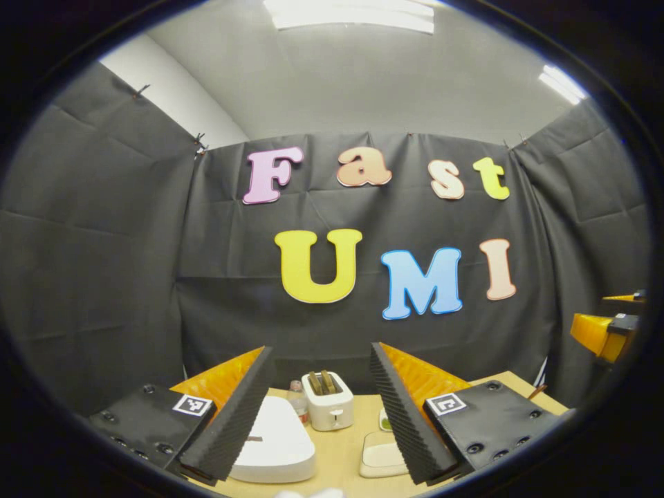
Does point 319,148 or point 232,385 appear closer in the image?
point 232,385

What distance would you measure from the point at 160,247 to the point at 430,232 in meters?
1.239

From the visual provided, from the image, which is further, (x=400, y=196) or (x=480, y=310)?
(x=400, y=196)

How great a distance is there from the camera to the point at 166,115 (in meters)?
0.718

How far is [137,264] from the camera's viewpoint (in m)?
0.657

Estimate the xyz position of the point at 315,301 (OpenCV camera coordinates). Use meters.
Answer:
(-0.065, 0.242, 0.875)

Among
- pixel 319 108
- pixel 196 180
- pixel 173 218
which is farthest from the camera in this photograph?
pixel 319 108

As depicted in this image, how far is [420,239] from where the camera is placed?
88.6 centimetres

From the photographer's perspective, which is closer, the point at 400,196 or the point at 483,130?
the point at 400,196

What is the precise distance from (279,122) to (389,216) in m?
2.459

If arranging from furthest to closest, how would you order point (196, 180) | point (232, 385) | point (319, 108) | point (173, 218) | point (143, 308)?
point (319, 108) > point (196, 180) > point (173, 218) > point (143, 308) > point (232, 385)

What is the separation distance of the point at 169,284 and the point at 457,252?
4.401ft

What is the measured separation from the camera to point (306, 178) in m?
1.026

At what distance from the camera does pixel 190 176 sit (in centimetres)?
104.0

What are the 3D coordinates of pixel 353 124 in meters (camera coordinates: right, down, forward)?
(0.288, -1.736, 2.317)

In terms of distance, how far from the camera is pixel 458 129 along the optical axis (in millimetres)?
1990

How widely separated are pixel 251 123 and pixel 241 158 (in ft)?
6.524

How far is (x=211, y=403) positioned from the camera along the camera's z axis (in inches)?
2.53

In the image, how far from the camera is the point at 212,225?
0.987 m

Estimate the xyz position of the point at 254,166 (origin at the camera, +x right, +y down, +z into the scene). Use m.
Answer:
(-0.415, -0.510, 1.063)

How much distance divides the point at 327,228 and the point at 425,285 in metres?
0.494

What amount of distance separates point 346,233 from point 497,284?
0.736m

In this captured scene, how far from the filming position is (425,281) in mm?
840
